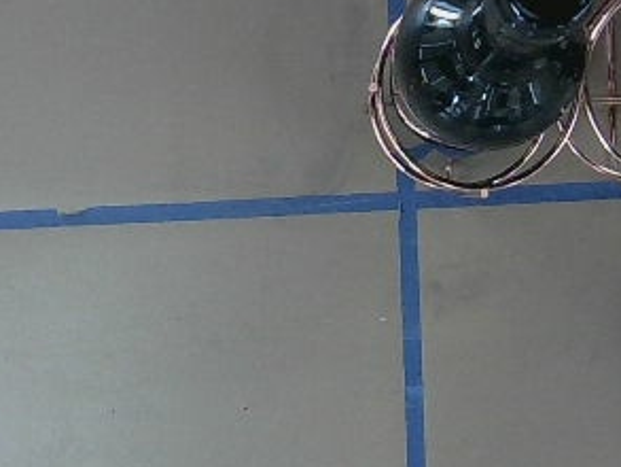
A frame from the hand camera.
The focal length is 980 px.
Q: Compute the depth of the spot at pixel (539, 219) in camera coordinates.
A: Maybe 52.3 cm.
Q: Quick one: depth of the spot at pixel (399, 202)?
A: Maybe 52.6 cm.
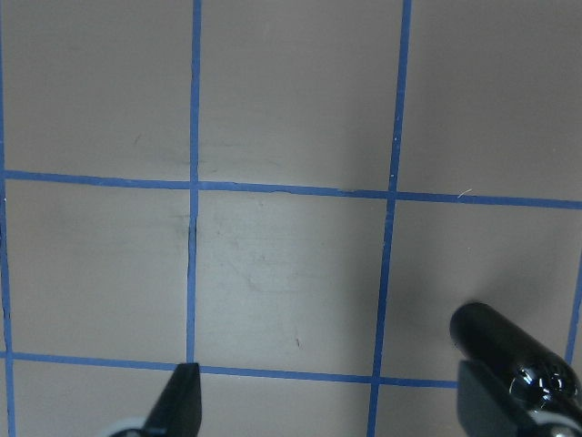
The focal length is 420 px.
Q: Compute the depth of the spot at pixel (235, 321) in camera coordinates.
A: Maybe 53.4 cm.
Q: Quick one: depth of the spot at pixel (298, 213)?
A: Maybe 51.3 cm.
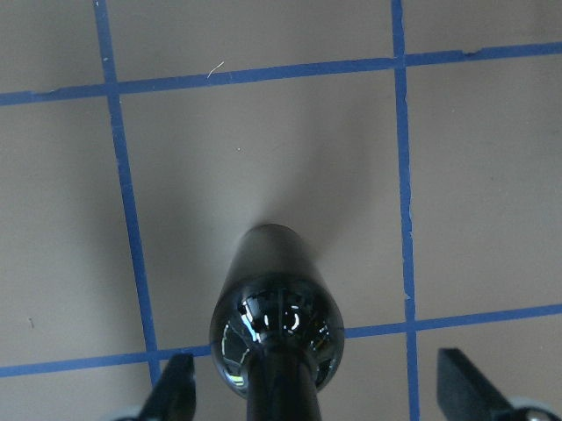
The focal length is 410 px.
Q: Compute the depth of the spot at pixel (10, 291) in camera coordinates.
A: Maybe 35.6 cm.
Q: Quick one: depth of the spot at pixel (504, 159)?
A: Maybe 35.9 cm.
